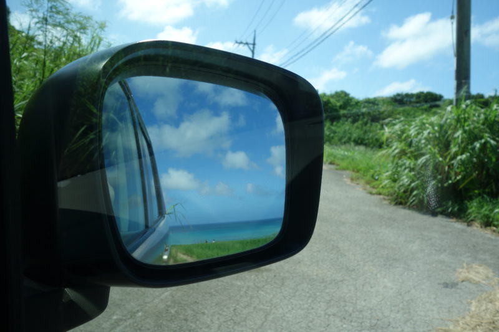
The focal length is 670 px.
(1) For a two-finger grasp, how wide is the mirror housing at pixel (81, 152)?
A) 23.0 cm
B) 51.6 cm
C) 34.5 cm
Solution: A)
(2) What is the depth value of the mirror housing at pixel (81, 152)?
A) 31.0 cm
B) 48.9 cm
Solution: B)
